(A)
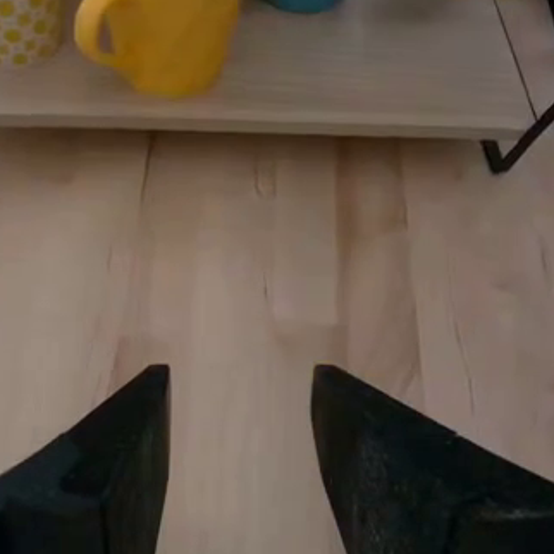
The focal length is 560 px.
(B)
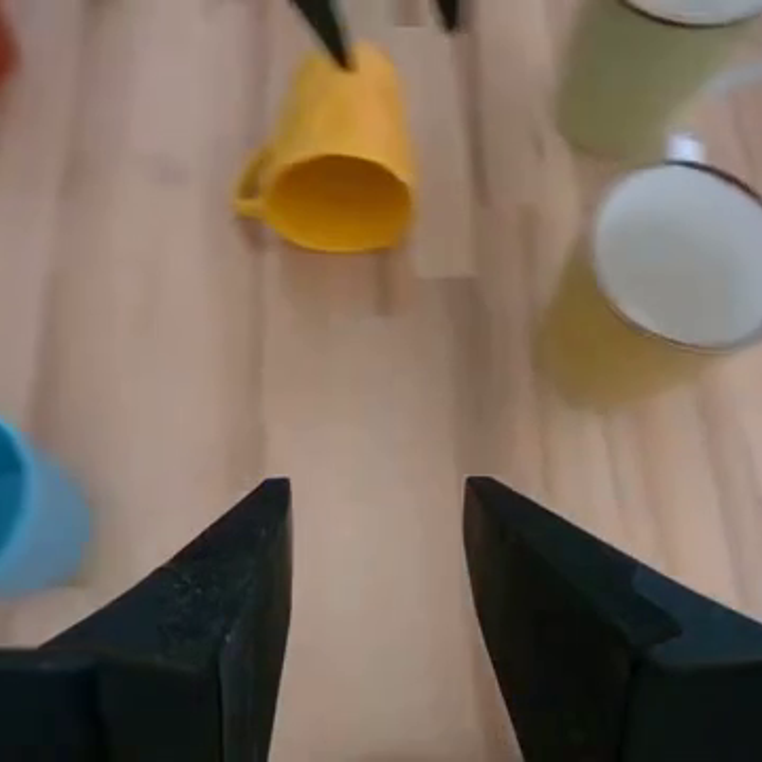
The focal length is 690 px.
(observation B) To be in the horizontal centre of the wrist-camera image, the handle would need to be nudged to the left.
